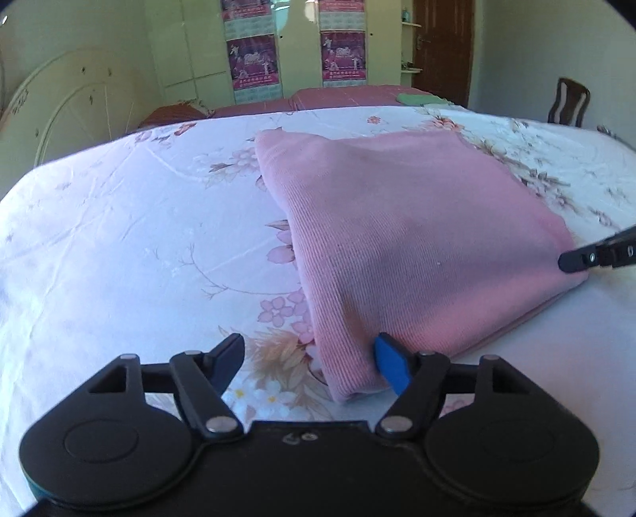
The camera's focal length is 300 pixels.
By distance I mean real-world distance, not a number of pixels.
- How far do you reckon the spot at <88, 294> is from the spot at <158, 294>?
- Best guess: 8 centimetres.
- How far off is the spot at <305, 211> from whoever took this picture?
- The depth is 19 centimetres.
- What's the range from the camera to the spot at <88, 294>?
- 20 centimetres or so.
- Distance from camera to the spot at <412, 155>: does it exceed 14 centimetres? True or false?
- True
